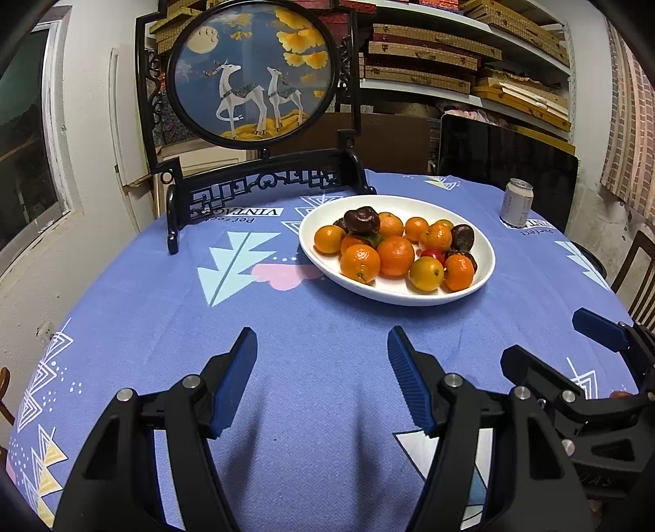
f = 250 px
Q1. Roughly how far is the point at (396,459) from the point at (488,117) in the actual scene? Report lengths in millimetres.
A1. 1484 mm

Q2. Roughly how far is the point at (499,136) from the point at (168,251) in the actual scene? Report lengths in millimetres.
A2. 1308 mm

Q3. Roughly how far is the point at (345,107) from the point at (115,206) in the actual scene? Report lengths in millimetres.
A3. 1264 mm

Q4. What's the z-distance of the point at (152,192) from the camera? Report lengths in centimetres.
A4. 120.0 cm

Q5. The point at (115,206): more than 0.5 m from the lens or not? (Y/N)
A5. Y

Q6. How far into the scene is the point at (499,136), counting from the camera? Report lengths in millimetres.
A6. 840 mm

